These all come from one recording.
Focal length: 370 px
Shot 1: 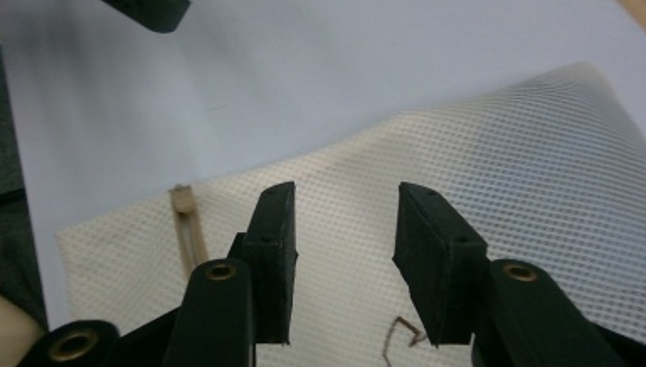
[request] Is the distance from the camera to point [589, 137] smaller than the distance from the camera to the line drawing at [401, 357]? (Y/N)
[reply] N
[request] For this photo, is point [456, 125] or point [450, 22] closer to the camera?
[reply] point [456, 125]
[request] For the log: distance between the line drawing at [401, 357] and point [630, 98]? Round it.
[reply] approx. 28 cm
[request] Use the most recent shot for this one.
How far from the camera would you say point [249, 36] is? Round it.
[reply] approx. 27 cm
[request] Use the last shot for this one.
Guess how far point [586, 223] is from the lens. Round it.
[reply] approx. 20 cm
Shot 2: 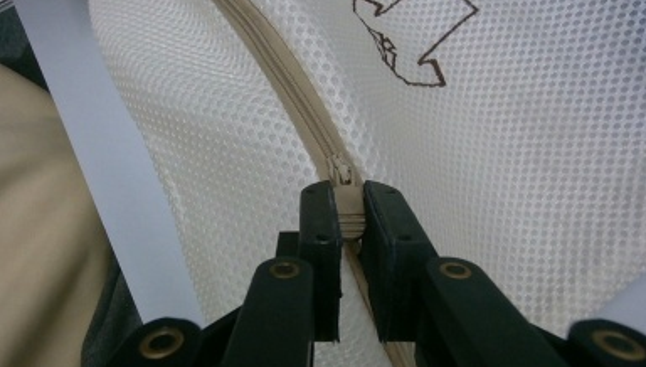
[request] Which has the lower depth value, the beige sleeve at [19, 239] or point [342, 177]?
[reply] point [342, 177]
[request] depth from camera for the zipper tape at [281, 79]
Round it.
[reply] approx. 11 cm
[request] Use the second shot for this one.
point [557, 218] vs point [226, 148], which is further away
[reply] point [557, 218]
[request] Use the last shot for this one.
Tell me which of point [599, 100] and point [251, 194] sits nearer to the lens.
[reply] point [251, 194]
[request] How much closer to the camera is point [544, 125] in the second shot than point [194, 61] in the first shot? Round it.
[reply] 9 cm
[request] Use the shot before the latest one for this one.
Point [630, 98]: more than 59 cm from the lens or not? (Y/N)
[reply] N
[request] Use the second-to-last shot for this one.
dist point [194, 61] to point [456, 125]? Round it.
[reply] approx. 18 cm
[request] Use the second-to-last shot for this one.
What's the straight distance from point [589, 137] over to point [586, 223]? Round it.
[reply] approx. 6 cm
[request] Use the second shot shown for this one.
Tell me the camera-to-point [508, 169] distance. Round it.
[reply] approx. 16 cm
